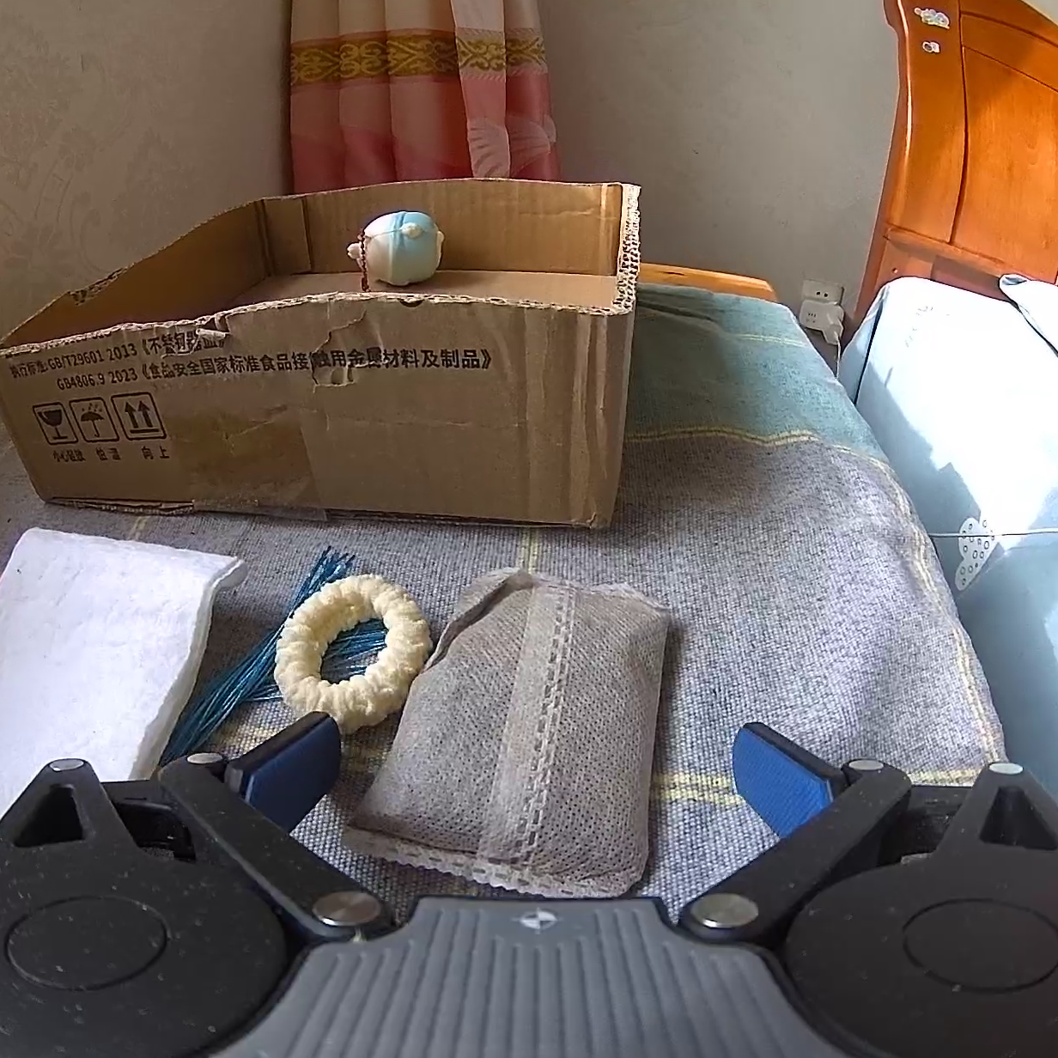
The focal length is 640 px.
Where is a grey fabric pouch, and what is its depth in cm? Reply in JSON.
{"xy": [513, 779], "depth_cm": 13.0}
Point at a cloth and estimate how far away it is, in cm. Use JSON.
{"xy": [409, 81], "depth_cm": 60.8}
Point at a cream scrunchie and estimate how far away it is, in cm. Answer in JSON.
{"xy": [361, 701], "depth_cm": 14.7}
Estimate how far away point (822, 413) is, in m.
0.273
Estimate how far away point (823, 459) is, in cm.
23.6
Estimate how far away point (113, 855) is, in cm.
6.1
